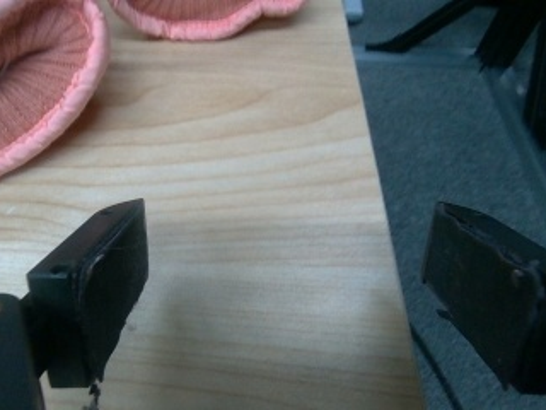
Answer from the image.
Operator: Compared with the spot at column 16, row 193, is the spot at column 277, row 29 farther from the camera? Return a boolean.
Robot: True
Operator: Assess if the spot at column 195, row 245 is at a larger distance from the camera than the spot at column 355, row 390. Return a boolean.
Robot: True
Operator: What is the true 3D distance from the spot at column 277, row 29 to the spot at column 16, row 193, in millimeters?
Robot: 143 millimetres.
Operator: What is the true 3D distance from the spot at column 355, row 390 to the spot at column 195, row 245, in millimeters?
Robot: 63 millimetres.
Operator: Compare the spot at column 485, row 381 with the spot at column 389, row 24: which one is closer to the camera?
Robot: The spot at column 485, row 381.
